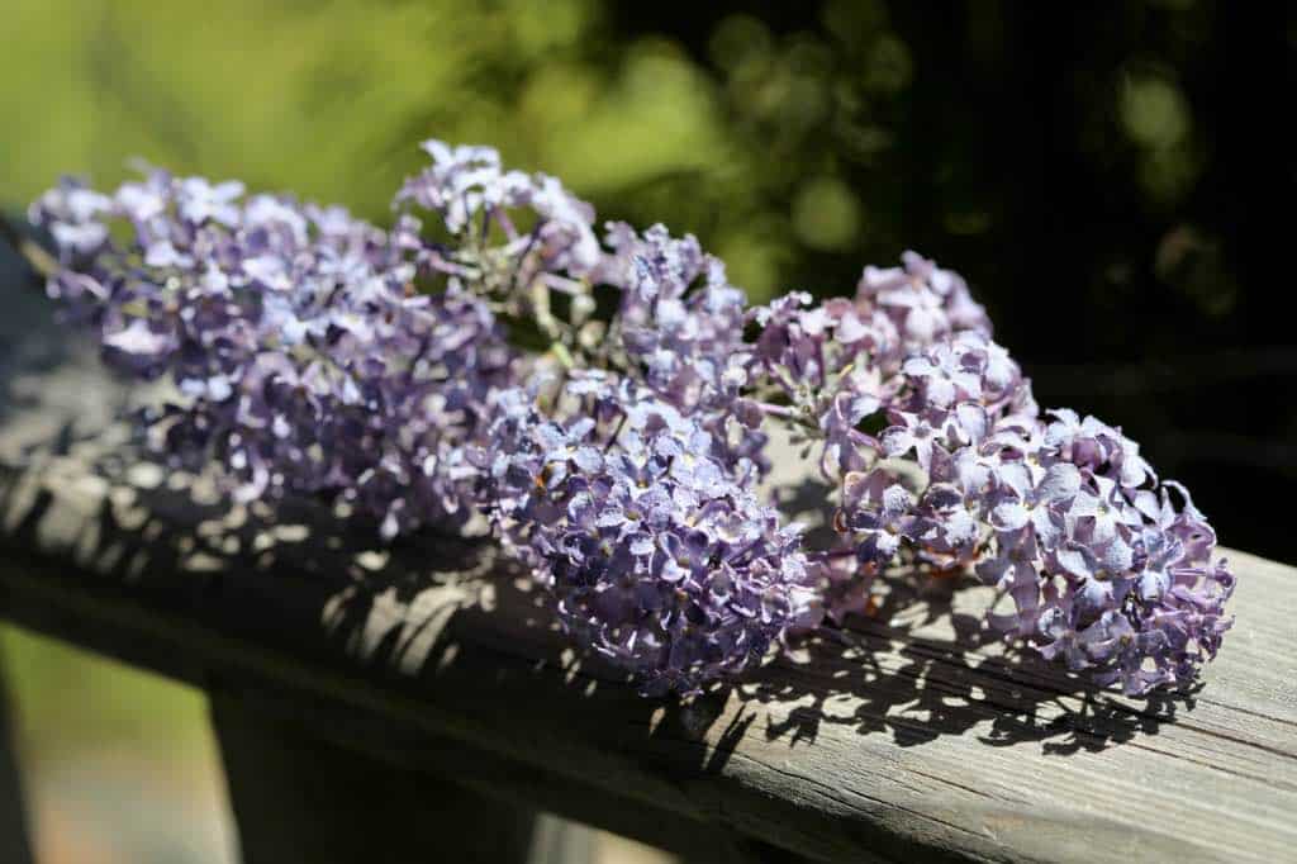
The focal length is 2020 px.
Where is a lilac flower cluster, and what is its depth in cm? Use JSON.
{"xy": [631, 414], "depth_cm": 35.5}
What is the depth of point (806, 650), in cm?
36.8
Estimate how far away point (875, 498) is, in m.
0.35
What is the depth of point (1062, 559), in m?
0.33
